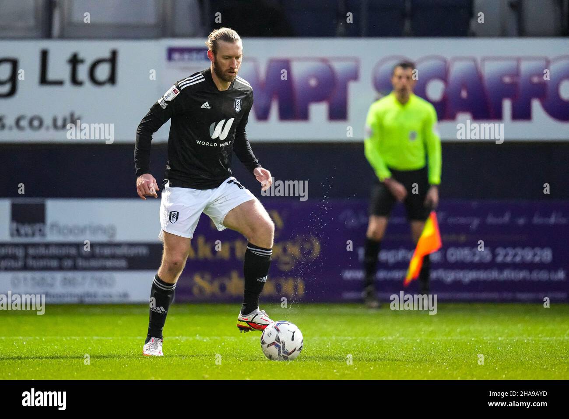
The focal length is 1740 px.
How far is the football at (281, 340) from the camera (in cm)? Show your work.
Endpoints: (260, 340), (303, 340)
Physical size: about 25.4 cm
Size in the image = 303 - 260 = 43 px
Depth = focal length * physical size / size in the image = 1740 * 25.4 / 43 = 1027.8 cm
